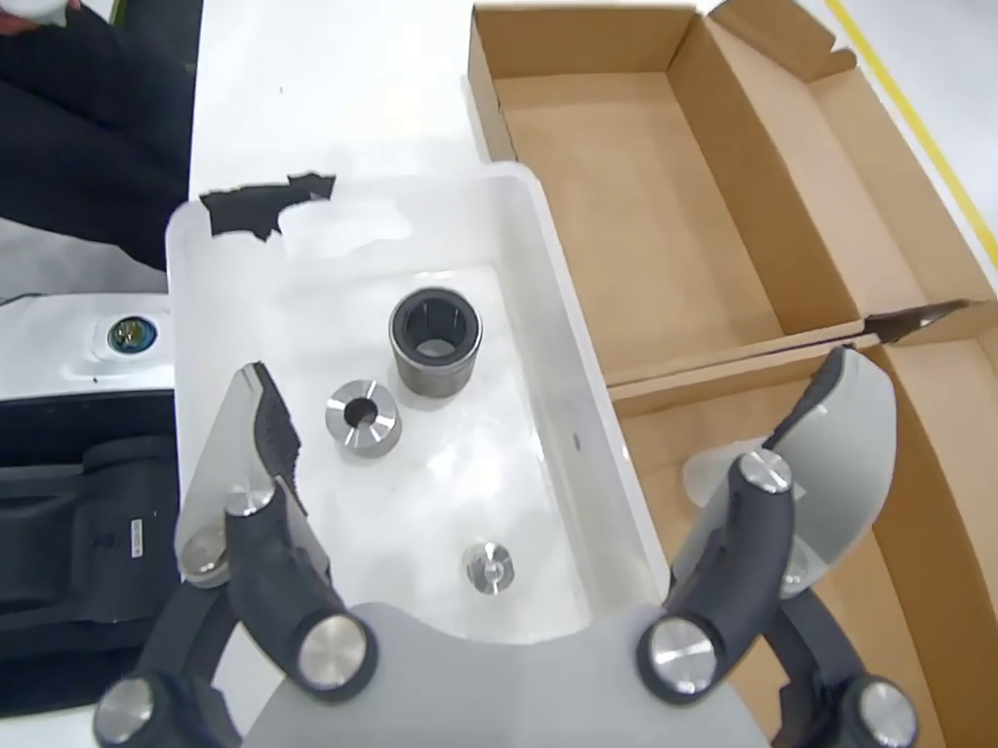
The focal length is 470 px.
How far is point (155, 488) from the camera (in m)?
0.555
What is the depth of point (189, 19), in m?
0.979
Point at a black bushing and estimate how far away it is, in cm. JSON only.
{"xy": [435, 338], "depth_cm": 29.9}
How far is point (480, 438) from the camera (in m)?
0.312
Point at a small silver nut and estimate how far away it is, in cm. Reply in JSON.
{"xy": [493, 565], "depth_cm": 24.1}
